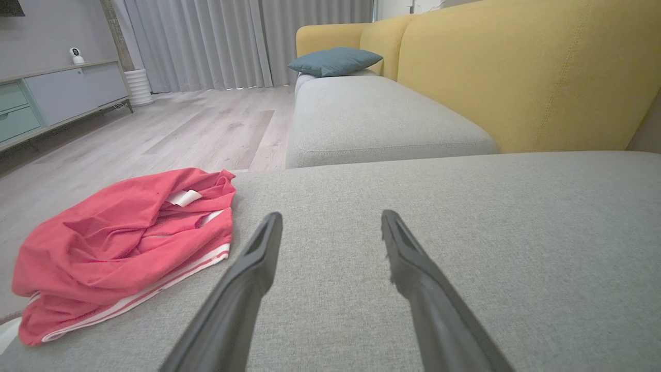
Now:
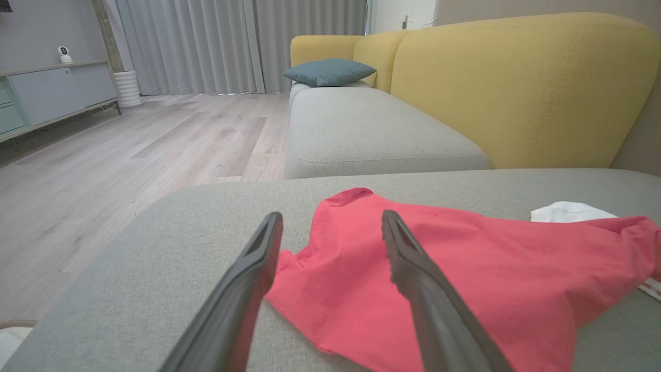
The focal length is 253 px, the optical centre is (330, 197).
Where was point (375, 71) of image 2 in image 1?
[381, 58]
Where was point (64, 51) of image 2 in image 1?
[76, 53]
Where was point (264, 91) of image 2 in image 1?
[272, 84]
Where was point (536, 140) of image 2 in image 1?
[546, 123]
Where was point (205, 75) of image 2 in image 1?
[213, 70]
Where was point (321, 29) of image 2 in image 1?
[327, 18]
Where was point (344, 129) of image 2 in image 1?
[345, 118]
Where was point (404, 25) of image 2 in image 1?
[411, 9]
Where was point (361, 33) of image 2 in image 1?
[368, 20]
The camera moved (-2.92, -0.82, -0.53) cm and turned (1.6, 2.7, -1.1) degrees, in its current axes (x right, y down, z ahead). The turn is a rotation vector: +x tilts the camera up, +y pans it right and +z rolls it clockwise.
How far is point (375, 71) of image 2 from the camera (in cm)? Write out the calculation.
In image 1: (381, 58)
Lens distortion: small
Corrected for the turn = (381, 58) rotated by (-1.6, -2.7, 1.1) degrees = (371, 69)
Parallax in x = 371 − 375 = -4 px, too small to triangulate
Depth by eye ≈ 173.6 cm
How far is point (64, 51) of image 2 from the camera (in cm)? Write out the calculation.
In image 1: (76, 53)
Lens distortion: too large to triangulate
Depth by eye ≈ 210.2 cm
